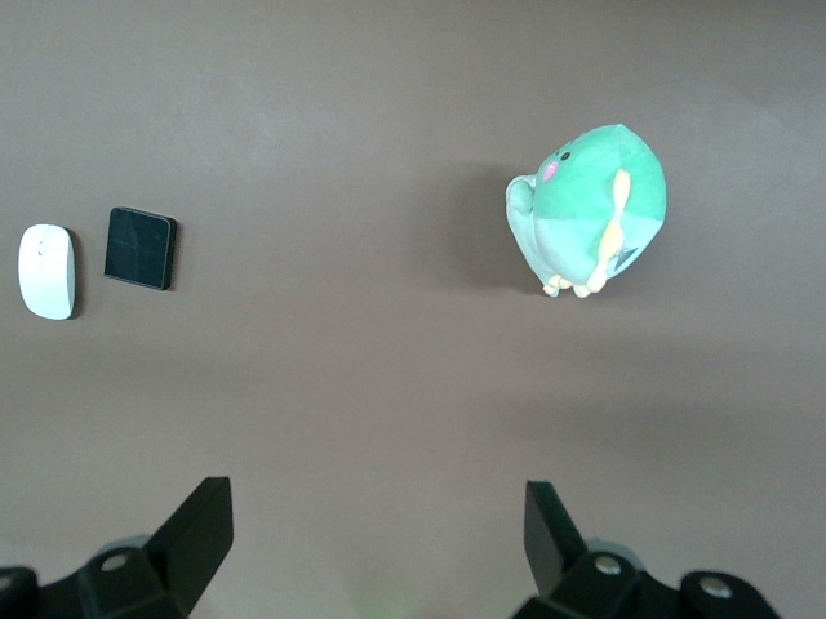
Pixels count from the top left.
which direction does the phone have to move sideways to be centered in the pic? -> Right
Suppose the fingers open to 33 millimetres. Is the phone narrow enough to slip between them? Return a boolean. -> False
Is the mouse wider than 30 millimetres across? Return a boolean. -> True
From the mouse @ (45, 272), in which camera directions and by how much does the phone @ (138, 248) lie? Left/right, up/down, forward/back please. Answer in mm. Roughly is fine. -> 112 millimetres right / 28 millimetres up / 4 millimetres back
